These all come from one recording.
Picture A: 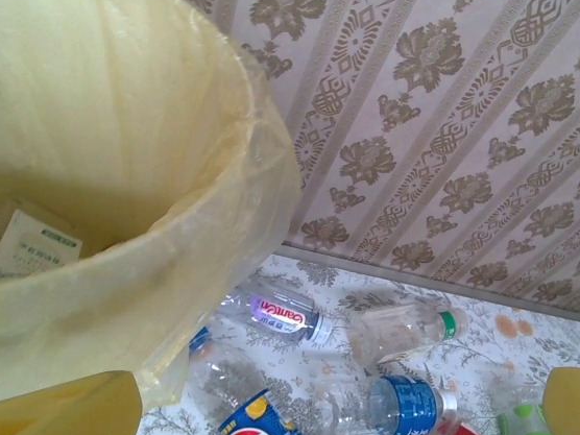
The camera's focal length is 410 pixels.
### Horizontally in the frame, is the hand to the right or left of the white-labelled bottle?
left

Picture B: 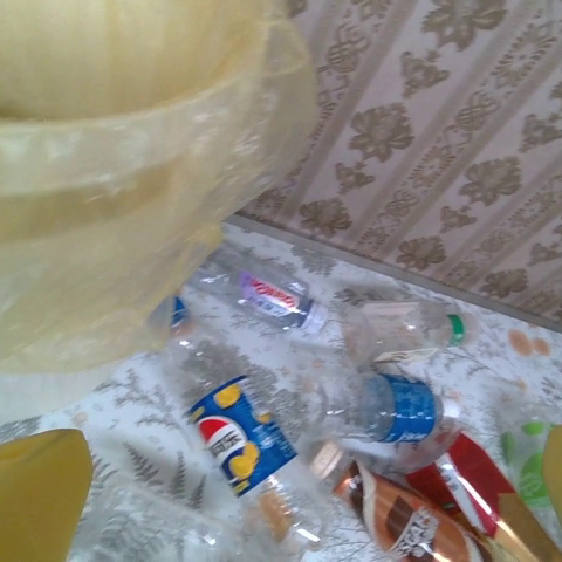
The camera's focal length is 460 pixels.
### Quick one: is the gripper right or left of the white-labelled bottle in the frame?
left

